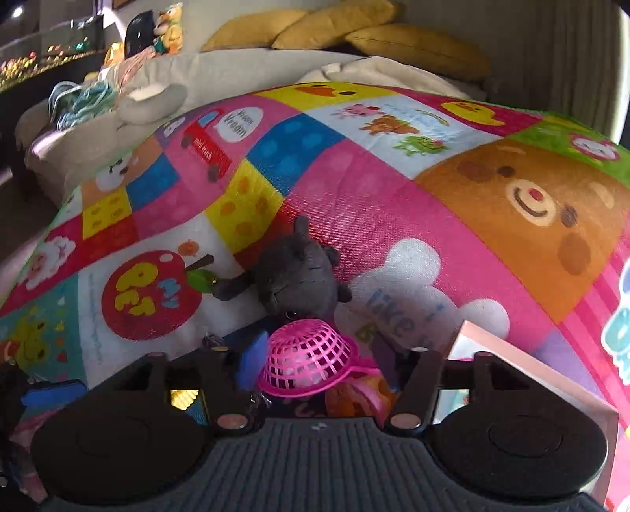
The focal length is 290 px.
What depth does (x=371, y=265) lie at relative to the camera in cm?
26.6

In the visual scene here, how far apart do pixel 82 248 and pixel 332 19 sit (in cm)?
87.5

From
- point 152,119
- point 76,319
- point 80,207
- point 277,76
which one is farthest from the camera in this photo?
point 152,119

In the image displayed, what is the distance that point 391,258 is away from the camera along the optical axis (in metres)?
0.26

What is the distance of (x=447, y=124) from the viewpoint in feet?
1.09

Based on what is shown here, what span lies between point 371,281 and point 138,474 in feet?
0.81

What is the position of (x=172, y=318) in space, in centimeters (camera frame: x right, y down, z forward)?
(-14.0, 5.2, 25.4)

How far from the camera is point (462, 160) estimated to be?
0.25m

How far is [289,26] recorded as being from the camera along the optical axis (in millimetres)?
742

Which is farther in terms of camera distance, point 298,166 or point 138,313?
point 298,166

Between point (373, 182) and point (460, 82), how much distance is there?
626 mm

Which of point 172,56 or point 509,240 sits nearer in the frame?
point 509,240

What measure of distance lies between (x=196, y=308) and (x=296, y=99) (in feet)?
1.08

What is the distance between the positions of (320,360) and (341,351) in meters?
0.02

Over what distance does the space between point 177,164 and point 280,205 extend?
0.771 feet

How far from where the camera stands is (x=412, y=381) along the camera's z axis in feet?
0.24

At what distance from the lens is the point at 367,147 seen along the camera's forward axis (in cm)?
28.2

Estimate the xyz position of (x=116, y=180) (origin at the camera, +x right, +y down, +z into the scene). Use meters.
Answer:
(-0.382, -0.159, 0.443)

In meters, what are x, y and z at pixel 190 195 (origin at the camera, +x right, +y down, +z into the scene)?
(-0.186, -0.102, 0.393)

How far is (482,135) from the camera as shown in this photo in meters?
0.31

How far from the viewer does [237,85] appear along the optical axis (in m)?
0.87

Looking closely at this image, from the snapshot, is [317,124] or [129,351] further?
[317,124]

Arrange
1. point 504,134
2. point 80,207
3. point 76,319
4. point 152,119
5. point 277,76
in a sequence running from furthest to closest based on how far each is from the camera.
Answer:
point 152,119 > point 277,76 > point 80,207 > point 504,134 > point 76,319
